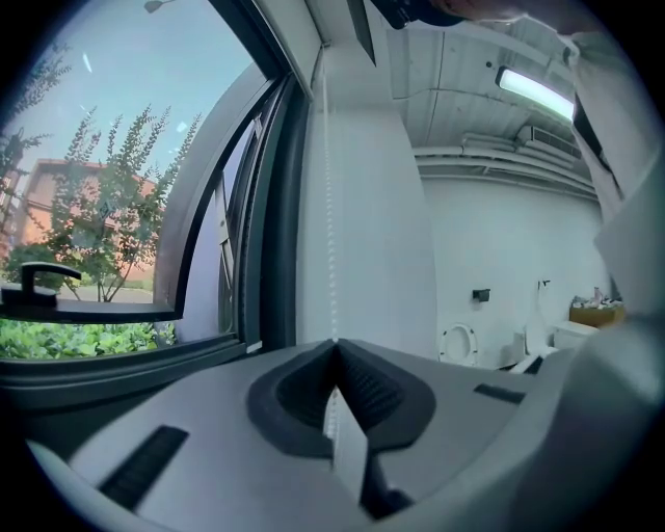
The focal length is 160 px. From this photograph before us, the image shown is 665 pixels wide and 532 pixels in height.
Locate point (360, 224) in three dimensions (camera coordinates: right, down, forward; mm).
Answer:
(45, -66, 250)

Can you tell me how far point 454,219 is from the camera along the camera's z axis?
1.575 metres

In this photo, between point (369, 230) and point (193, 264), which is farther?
point (193, 264)

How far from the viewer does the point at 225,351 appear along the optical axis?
6.23 inches

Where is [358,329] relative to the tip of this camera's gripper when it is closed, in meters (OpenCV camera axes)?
(0.033, 0.045, 0.117)

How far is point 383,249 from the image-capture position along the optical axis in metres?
0.234

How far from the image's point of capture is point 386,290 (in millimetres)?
226

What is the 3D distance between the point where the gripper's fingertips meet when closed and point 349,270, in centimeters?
14.3

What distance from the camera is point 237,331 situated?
0.640 ft

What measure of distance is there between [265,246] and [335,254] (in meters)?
0.119

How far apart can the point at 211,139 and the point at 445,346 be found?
1963mm

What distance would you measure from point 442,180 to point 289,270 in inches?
92.26

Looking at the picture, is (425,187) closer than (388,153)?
No

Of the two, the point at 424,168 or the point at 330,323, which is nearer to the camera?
the point at 330,323

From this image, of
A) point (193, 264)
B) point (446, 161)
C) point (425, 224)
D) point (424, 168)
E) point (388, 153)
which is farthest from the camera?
point (424, 168)

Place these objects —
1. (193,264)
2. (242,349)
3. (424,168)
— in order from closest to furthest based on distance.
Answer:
(242,349) < (193,264) < (424,168)

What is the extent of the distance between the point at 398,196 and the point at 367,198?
52 mm

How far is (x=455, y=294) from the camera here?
4.826ft

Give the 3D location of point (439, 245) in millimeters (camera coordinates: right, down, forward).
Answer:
(1232, -227, 1601)

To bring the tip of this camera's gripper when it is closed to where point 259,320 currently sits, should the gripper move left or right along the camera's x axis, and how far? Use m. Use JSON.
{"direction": "left", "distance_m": 0.120}

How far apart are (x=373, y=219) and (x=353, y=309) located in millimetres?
146

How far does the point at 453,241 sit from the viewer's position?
155.6 cm

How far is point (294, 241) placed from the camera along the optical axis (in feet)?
0.889

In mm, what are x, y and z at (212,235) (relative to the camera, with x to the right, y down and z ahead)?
(-259, -65, 288)

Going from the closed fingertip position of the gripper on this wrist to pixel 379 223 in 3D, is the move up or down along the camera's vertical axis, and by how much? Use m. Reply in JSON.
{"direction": "up", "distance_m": 0.120}

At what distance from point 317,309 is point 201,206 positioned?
335 mm

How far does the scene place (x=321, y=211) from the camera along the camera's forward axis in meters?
0.275
